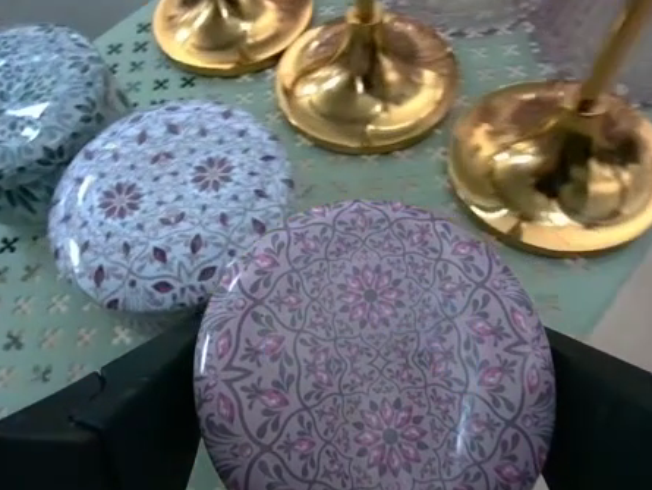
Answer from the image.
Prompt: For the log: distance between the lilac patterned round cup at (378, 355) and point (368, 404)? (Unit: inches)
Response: 0.3

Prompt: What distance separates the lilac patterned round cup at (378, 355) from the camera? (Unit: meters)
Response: 0.076

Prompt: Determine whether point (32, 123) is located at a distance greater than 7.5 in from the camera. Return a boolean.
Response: false

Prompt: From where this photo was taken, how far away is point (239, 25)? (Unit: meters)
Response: 0.184

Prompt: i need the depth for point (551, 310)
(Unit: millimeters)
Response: 133

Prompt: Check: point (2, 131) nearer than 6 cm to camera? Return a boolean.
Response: false

